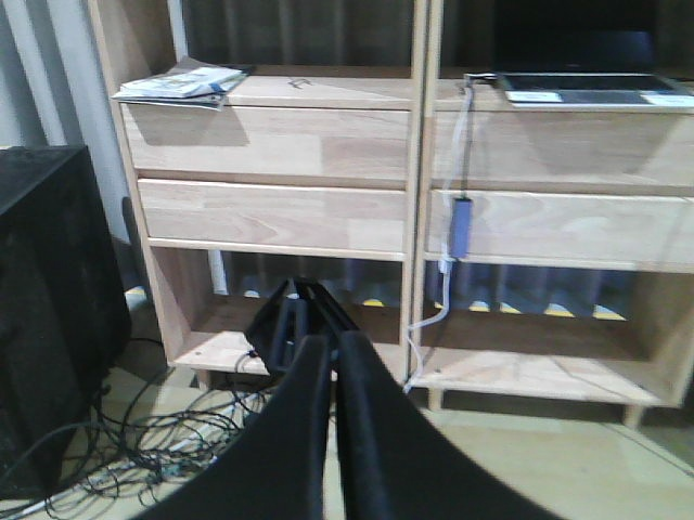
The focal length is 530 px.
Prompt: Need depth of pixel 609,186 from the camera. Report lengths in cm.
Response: From the lens, pixel 609,186 is about 95.7 centimetres away.

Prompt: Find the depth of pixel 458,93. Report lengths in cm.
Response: Pixel 458,93 lies at roughly 96.8 centimetres from the camera.

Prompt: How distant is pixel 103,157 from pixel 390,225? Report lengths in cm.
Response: The estimated distance from pixel 103,157 to pixel 390,225 is 90.6 centimetres.

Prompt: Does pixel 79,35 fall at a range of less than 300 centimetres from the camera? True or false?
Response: true

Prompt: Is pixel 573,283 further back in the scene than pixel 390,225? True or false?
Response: true

